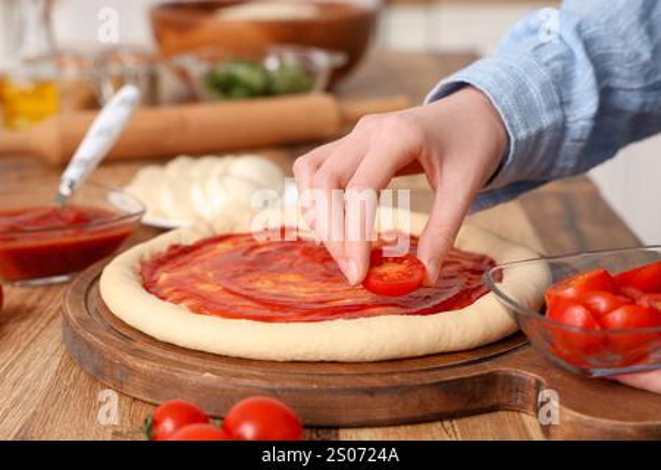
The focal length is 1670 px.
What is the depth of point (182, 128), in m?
1.551
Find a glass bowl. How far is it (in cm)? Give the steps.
Location: (257, 71)
Opposite edges: (178, 74), (345, 60)
Apparent size = √((345 - 178)² + (74 - 60)²) = 168 px
Real size ≈ 17.2 cm
Depth = focal length × real size / apparent size = 1670 × 17.2 / 168 = 171.0 cm
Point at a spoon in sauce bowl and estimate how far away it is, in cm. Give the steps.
Location: (99, 140)
Opposite edges: (56, 201), (135, 87)
Apparent size = √((135 - 56)² + (201 - 87)²) = 139 px
Real size ≈ 10.3 cm
Depth = focal length × real size / apparent size = 1670 × 10.3 / 139 = 123.7 cm
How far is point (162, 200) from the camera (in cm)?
129.1
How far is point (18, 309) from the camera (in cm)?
112.9
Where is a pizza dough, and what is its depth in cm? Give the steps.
Location: (329, 331)
Opposite edges: (105, 300), (536, 304)
Apparent size = √((536 - 105)² + (304 - 300)²) = 431 px
Real size ≈ 25.0 cm
Depth = focal length × real size / apparent size = 1670 × 25.0 / 431 = 96.9 cm
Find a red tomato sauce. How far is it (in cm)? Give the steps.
Location: (294, 281)
Opposite edges: (141, 275), (488, 290)
Apparent size = √((488 - 141)² + (290 - 275)²) = 347 px
Real size ≈ 21.9 cm
Depth = focal length × real size / apparent size = 1670 × 21.9 / 347 = 105.4 cm
